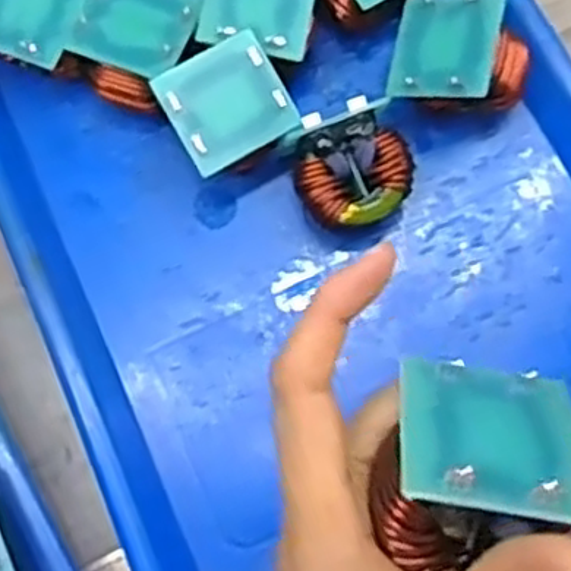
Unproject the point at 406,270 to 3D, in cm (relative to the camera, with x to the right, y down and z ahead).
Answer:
(5.2, -0.7, 39.9)

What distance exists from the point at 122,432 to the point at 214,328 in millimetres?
57

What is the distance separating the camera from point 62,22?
1.249 ft

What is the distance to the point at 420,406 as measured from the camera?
0.233 meters

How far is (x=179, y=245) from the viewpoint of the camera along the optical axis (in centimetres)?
40.6

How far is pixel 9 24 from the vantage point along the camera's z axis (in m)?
0.381

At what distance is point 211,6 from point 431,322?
16.1 centimetres

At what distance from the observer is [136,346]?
395 mm

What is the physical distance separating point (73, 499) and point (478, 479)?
8.90 inches

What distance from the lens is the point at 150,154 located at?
0.414 metres

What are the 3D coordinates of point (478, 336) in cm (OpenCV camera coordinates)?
(8.0, 2.0, 39.0)

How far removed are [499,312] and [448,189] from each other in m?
0.058

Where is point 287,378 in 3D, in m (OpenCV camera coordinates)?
(0.001, 0.022, 0.234)

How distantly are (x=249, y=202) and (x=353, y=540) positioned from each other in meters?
0.206

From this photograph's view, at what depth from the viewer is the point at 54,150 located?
415 mm

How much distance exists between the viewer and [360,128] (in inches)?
14.61

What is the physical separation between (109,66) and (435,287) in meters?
0.166

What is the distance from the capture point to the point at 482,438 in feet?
0.749
